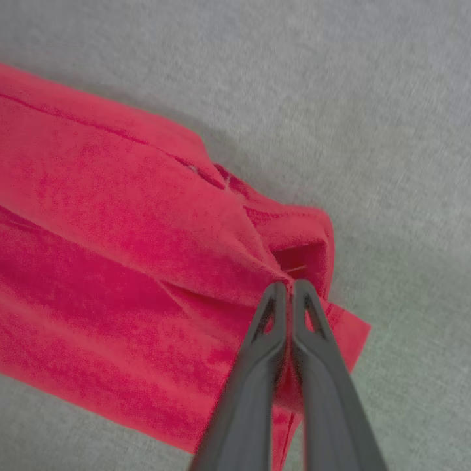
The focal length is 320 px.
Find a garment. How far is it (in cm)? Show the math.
Position in the image: (76, 252)
Endpoints: (23, 380), (141, 110)
Size in the image = √((141 − 23)² + (380 − 110)²) = 295 px
Physical size ≈ 14.1 cm
Distance from the camera = focal length × physical size ÷ size in the image = 320 × 14.1 ÷ 295 = 15.3 cm
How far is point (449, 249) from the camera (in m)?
0.167
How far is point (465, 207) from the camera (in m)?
0.170
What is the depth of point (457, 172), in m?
0.172
